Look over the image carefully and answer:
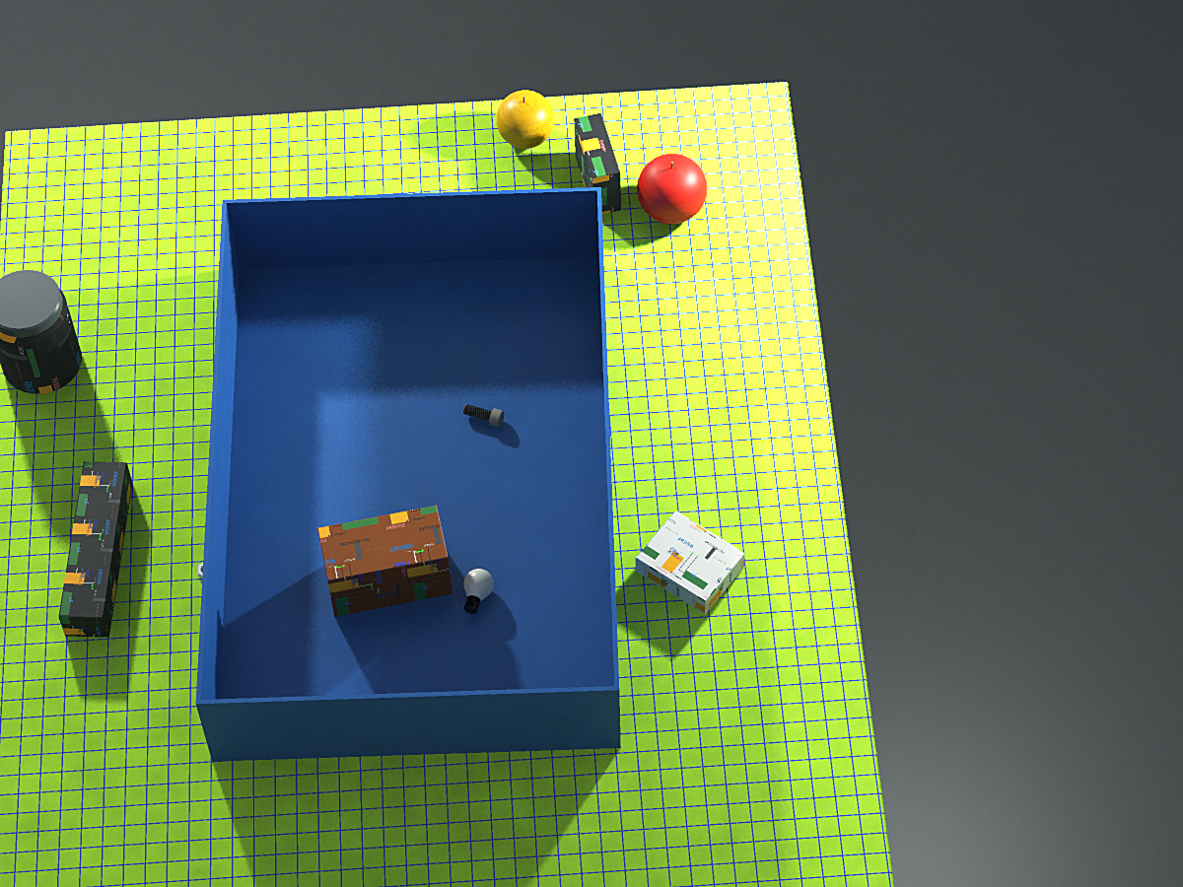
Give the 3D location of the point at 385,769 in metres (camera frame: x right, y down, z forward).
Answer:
(-0.200, 0.318, 2.852)

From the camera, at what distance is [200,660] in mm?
2785

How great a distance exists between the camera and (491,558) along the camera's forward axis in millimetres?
2976

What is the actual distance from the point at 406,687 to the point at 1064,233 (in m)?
1.770

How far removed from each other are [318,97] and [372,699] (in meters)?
1.914

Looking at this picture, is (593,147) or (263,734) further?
(593,147)

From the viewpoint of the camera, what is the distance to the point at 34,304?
301.9 centimetres

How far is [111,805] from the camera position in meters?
2.836

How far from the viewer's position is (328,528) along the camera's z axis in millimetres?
2913

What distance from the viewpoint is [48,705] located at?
9.507 feet

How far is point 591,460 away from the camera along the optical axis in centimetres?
303.8

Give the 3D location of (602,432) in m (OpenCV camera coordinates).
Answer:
(0.012, -0.012, 3.057)

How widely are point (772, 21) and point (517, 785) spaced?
2020mm

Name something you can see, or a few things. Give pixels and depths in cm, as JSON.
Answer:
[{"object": "box", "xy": [96, 549], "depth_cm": 294.7}]

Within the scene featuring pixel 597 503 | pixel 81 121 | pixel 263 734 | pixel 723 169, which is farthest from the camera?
pixel 81 121

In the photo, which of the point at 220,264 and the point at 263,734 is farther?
the point at 220,264

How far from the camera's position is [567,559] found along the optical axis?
9.756 feet

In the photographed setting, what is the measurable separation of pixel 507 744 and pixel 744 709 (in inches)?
9.35
